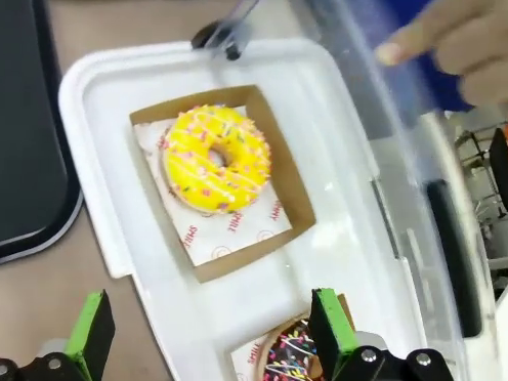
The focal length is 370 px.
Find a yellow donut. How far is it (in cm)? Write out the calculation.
Pixel: (210, 186)
Edge pixels: (163, 159), (269, 159)
Size in the image = 269 - 163 = 106 px
Physical size ≈ 9.0 cm
Distance = focal length · physical size / size in the image = 370 · 9.0 / 106 = 31.4 cm
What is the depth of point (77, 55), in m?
0.31
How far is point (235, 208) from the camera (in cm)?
30.4
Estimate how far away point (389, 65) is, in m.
0.19
